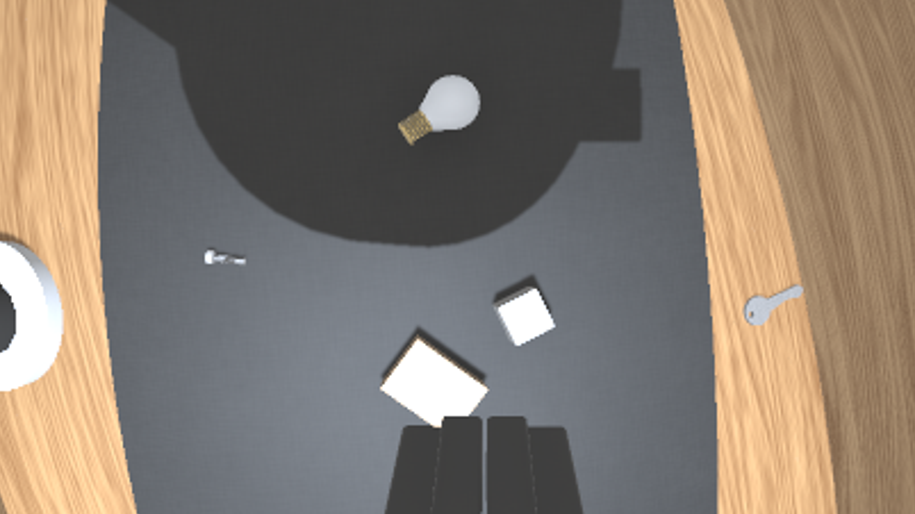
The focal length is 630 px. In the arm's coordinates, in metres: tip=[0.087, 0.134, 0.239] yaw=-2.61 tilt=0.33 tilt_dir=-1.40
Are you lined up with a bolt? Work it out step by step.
Bolt: pixel (221, 258)
Where the gripper would land: (434, 319)
Offset right in the picture ≈ -0.118 m
Offset up in the picture ≈ 0.030 m
Picture right, in the arm's axes = (cos(yaw), sin(yaw)) = (cos(-2.61), sin(-2.61)) = (-0.862, -0.507)
Picture up, in the arm's axes = (-sin(yaw), cos(yaw)) = (0.507, -0.862)
Move = offset right * picture right + offset up * picture up = -0.118 * (-0.862, -0.507) + 0.030 * (0.507, -0.862) = (0.117, 0.034) m
New position = tip + move = (0.087, 0.134) + (0.117, 0.034) = (0.204, 0.168) m
Length of the move = sqrt(0.117^2 + 0.034^2) = 0.122 m
Lined up (within 0.02 m)? 0.122 >= 0.02, so no
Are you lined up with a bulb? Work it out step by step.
Bulb: pixel (442, 108)
Where the gripper would land: (434, 319)
Offset right in the picture ≈ 0.002 m
Offset up in the picture ≈ 0.111 m
Picture right, in the arm's axes = (cos(yaw), sin(yaw)) = (cos(-2.61), sin(-2.61)) = (-0.862, -0.507)
Picture up, in the arm's axes = (-sin(yaw), cos(yaw)) = (0.507, -0.862)
Move = offset right * picture right + offset up * picture up = 0.002 * (-0.862, -0.507) + 0.111 * (0.507, -0.862) = (0.055, -0.097) m
New position = tip + move = (0.087, 0.134) + (0.055, -0.097) = (0.142, 0.037) m
Length of the move = sqrt(0.055^2 + (-0.097)^2) = 0.112 m
Lined up (within 0.02 m)? 0.112 >= 0.02, so no
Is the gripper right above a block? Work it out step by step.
Block: pixel (433, 383)
Where the gripper would land: (434, 319)
Offset right in the picture ≈ -0.001 m
Offset up in the picture ≈ -0.032 m
Picture right, in the arm's axes = (cos(yaw), sin(yaw)) = (cos(-2.61), sin(-2.61)) = (-0.862, -0.507)
Picture up, in the arm's axes = (-sin(yaw), cos(yaw)) = (0.507, -0.862)
Move = offset right * picture right + offset up * picture up = -0.001 * (-0.862, -0.507) + (-0.032) * (0.507, -0.862) = (-0.015, 0.028) m
New position = tip + move = (0.087, 0.134) + (-0.015, 0.028) = (0.072, 0.162) m
Length of the move = sqrt((-0.015)^2 + 0.028^2) = 0.032 m
Lined up (within 0.02 m)? 0.032 >= 0.02, so no
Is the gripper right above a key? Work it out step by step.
Key: pixel (768, 303)
Where the gripper would land: (434, 319)
Offset right in the picture ≈ 0.205 m
Offset up in the picture ≈ 0.005 m
Picture right, in the arm's axes = (cos(yaw), sin(yaw)) = (cos(-2.61), sin(-2.61)) = (-0.862, -0.507)
Picture up, in the arm's axes = (-sin(yaw), cos(yaw)) = (0.507, -0.862)
Move = offset right * picture right + offset up * picture up = 0.205 * (-0.862, -0.507) + 0.005 * (0.507, -0.862) = (-0.174, -0.108) m
New position = tip + move = (0.087, 0.134) + (-0.174, -0.108) = (-0.087, 0.026) m
Length of the move = sqrt((-0.174)^2 + (-0.108)^2) = 0.205 m
Lined up (within 0.02 m)? 0.205 >= 0.02, so no
